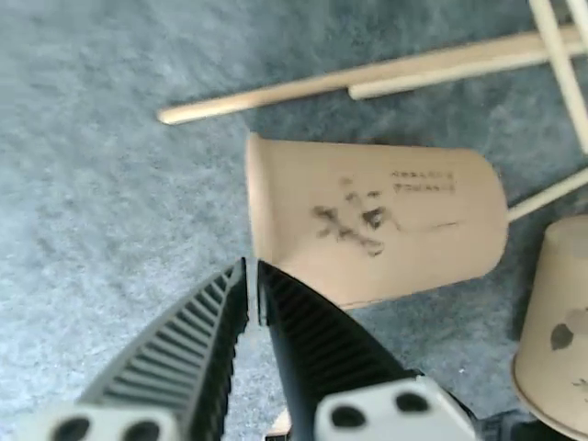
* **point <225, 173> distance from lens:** 18.3 cm
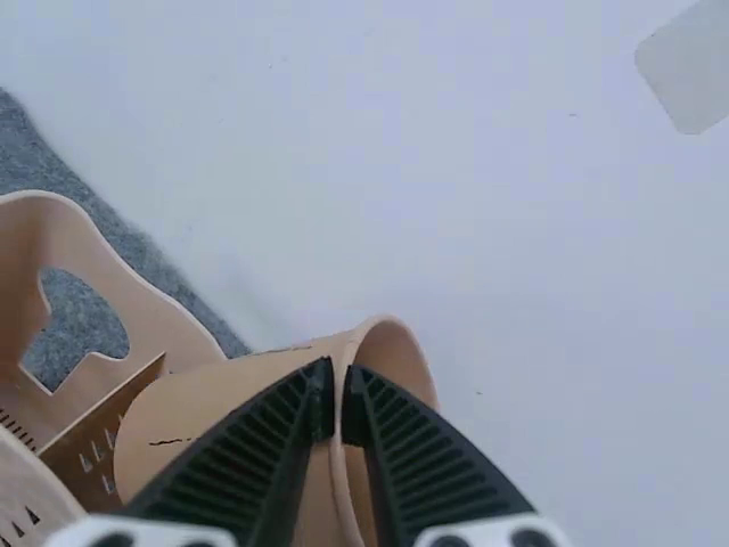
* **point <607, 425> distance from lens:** 38.2 cm
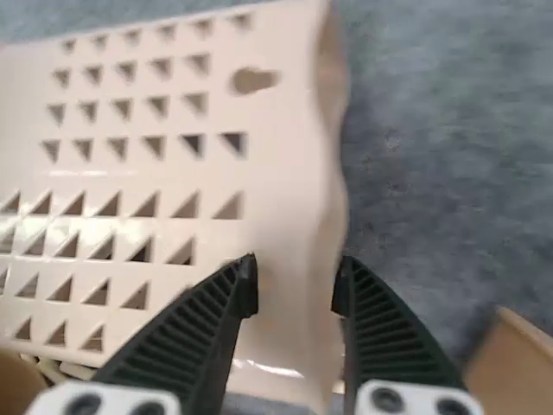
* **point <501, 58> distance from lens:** 19.4 cm
